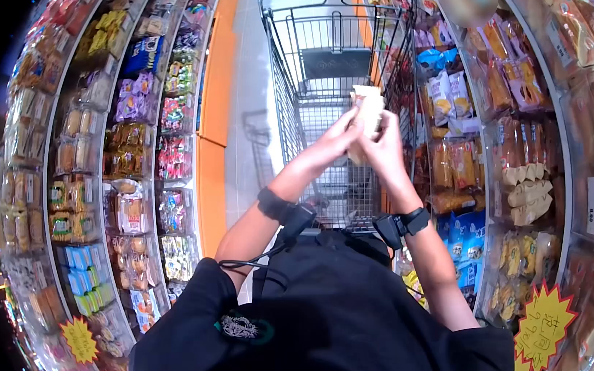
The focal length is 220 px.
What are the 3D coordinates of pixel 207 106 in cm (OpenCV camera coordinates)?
(-55.5, -48.2, 123.4)

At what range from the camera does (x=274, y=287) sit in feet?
1.118

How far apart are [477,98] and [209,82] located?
1372 millimetres

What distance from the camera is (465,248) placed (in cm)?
48.4

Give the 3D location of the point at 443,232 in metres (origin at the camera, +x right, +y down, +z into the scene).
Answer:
(0.447, 0.143, 0.566)

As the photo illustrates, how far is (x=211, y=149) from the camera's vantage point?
1319mm

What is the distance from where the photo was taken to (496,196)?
35.1cm

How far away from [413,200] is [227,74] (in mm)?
1527

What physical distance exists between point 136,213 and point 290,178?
0.820m

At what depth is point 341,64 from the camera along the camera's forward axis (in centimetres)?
76.1

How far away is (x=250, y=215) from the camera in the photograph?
360 millimetres

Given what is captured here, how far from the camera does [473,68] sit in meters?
0.383

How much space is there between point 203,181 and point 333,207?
84.2cm

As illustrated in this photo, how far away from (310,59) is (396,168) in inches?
24.43

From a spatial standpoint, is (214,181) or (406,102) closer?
(406,102)

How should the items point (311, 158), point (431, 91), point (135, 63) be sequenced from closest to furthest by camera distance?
1. point (311, 158)
2. point (431, 91)
3. point (135, 63)

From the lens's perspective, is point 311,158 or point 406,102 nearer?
point 311,158

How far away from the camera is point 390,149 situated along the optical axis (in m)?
0.338

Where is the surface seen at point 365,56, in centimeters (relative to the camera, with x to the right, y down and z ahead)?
(25.4, -49.6, 72.3)

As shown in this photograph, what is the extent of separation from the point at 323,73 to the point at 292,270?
747mm

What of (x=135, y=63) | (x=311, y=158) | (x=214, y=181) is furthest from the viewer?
(x=214, y=181)

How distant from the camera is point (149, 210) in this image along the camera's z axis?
86.0cm
